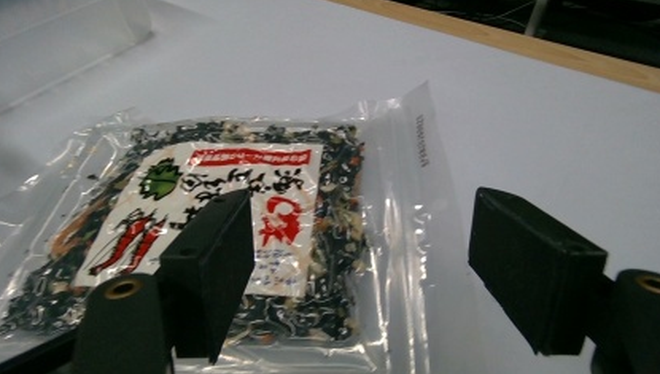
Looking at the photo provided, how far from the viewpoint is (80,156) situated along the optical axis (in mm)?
252

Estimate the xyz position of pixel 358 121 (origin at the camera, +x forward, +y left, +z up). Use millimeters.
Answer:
(259, -21, 49)

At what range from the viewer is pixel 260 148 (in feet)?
0.724

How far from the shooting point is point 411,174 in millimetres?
226

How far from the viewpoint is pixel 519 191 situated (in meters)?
0.211

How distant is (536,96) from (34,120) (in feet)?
1.341

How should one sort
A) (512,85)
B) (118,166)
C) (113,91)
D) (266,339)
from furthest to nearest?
(113,91), (512,85), (118,166), (266,339)

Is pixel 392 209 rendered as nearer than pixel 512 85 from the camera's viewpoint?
Yes

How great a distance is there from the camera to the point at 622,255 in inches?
7.11

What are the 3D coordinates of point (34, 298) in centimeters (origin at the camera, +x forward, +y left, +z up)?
(17.6, 15.1, -5.7)

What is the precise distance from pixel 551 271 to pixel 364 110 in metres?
0.213

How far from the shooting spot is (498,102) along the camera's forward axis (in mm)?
265

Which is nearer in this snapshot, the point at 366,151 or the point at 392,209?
the point at 392,209

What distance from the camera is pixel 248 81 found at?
0.305 meters

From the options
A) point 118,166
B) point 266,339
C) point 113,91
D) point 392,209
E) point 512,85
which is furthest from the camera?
point 113,91

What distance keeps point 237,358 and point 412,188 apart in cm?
13.6

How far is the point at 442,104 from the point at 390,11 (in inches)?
6.68

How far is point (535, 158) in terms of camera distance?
0.743 feet

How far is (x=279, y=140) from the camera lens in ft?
0.740

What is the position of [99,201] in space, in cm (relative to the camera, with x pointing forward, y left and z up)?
(20.9, 13.9, -0.9)

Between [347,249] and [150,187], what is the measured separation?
126 mm

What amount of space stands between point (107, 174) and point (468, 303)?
0.232 meters

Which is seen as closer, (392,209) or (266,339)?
(266,339)
